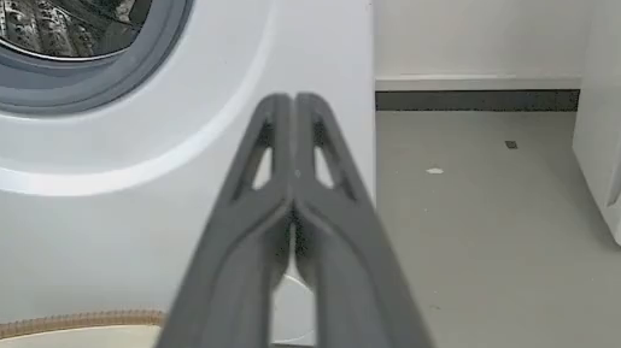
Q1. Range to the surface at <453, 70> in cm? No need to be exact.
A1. Depth: 100 cm.

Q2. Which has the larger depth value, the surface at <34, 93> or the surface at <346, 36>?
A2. The surface at <34, 93>, it's more distant.

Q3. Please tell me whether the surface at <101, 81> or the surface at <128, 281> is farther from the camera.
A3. Farther: the surface at <128, 281>

